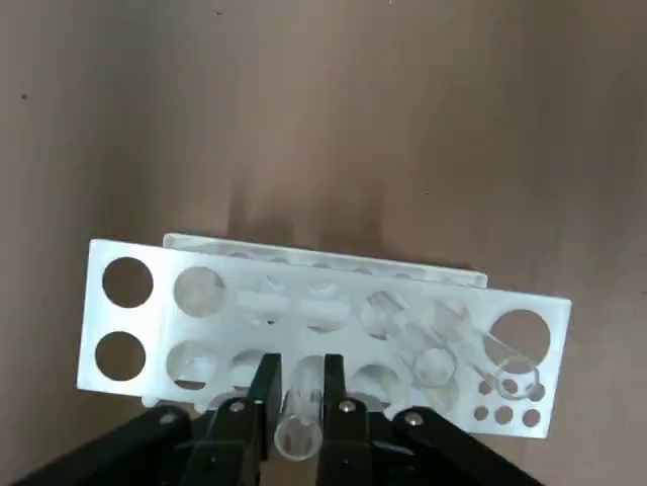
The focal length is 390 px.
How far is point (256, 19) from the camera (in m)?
0.261
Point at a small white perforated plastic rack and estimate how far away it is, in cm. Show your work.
Position in the image: (257, 303)
Edge pixels: (85, 310), (559, 365)
Size in pixels = sqrt((559 - 85)^2 + (365 - 310)^2) = 477 px
True size ≈ 22.2 cm
Distance from the camera = focal length * true size / size in pixels = 390 * 22.2 / 477 = 18.2 cm
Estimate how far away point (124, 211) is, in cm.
26.7
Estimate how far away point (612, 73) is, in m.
0.272
